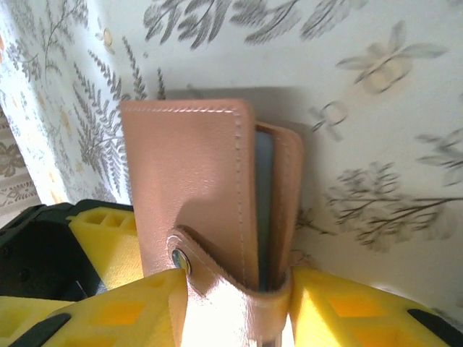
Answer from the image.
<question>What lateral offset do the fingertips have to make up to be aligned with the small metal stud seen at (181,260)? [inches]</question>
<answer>0.8 inches to the left</answer>
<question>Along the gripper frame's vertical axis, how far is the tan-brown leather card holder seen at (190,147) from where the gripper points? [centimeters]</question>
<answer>4.3 centimeters up</answer>
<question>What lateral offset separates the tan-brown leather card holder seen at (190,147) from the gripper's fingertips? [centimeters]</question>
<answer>1.4 centimeters to the left</answer>
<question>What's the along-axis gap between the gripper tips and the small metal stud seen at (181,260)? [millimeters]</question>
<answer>approx. 6 millimeters</answer>
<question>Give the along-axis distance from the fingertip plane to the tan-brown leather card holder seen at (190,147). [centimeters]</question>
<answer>approx. 1.0 centimeters</answer>
